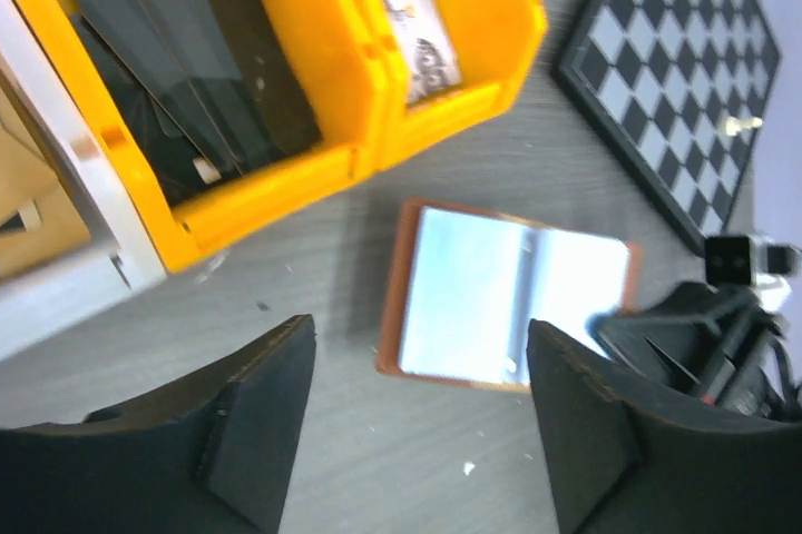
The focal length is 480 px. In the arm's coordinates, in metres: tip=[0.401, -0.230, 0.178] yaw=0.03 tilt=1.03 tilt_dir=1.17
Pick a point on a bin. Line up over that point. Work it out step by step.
Bin: at (331, 47)
Where the gripper would land: (267, 304)
Offset right in the picture: about 0.010 m
Offset up in the picture: about 0.127 m
Picture right, in the arm's axes = (cos(yaw), sin(yaw)) = (cos(0.03), sin(0.03)) = (1.000, 0.030)
Picture up, in the arm's axes = (-sin(yaw), cos(yaw)) = (-0.030, 1.000)
Move = offset right * picture right + offset up * picture up = 0.010 * (1.000, 0.030) + 0.127 * (-0.030, 1.000) = (0.006, 0.127) m
Target = tip + move = (0.401, -0.230) + (0.006, 0.127) = (0.407, -0.103) m
Length of the move = sqrt(0.006^2 + 0.127^2) = 0.127 m
Lined up before moving (within 0.02 m)? 0.127 >= 0.02, so no
